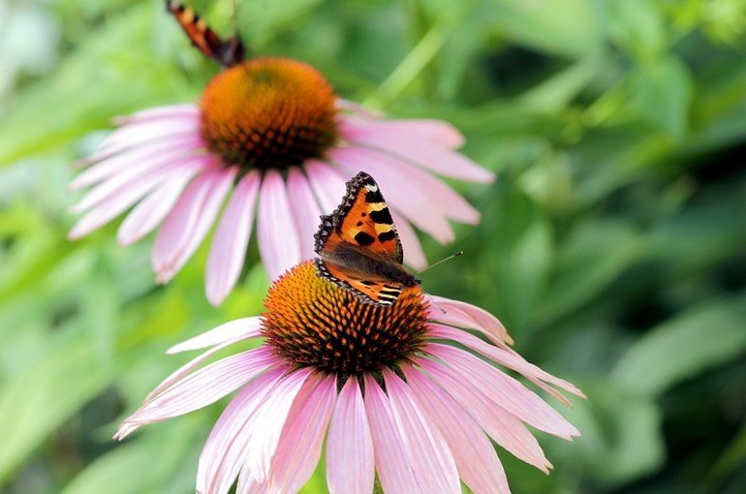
Q: I want the one farther from the camera, the blurred flower at column 270, row 169 or the butterfly at column 362, row 246. Format: JSON
A: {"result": "blurred flower"}
Q: Given the flower disc florets at column 340, row 325 and the spot at pixel column 423, row 57, return the one farther from the camera. Format: JSON
A: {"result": "spot at pixel column 423, row 57"}
Q: I'd like the distance from the camera to the drooping petal at column 200, row 388. Measure in centimeters. Format: JSON
A: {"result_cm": 30.6}
